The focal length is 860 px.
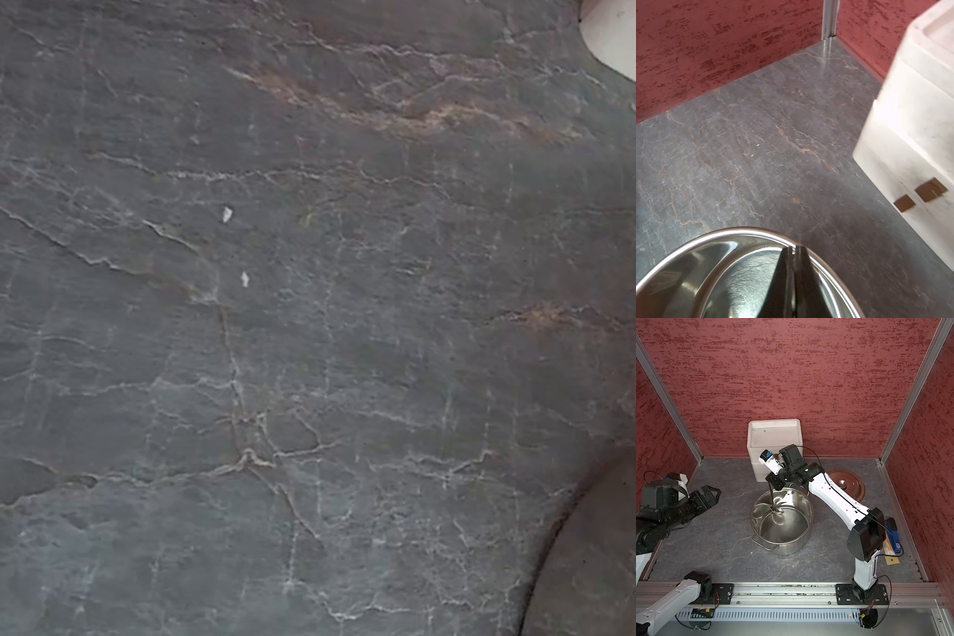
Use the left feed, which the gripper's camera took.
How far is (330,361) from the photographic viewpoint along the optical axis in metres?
0.42

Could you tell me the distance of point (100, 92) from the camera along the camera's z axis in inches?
17.00

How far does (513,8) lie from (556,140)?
7.7 cm

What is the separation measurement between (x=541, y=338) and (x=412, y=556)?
0.12m

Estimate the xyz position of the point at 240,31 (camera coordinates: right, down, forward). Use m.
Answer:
(-0.032, -0.129, 0.449)

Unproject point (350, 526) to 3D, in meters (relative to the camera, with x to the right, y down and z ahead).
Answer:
(0.018, 0.086, 0.412)

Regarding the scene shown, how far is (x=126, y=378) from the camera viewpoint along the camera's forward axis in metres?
0.41

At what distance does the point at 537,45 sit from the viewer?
0.48 m

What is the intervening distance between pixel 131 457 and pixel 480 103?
8.98 inches

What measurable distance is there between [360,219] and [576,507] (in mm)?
172

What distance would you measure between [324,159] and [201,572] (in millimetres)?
179

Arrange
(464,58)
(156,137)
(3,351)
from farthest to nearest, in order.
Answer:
(464,58), (156,137), (3,351)

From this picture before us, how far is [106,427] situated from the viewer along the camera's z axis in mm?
405

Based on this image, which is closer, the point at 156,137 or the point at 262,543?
the point at 262,543

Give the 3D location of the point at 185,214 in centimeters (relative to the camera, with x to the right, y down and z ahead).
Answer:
(-5.1, -4.4, 42.7)

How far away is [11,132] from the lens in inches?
16.64

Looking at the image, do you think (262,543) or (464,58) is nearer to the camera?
(262,543)

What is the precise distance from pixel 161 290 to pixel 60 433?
2.49 inches

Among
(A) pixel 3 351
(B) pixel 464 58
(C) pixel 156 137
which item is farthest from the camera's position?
(B) pixel 464 58

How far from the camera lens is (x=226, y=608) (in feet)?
1.30

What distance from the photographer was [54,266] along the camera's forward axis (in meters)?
0.41

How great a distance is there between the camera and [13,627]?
1.268ft
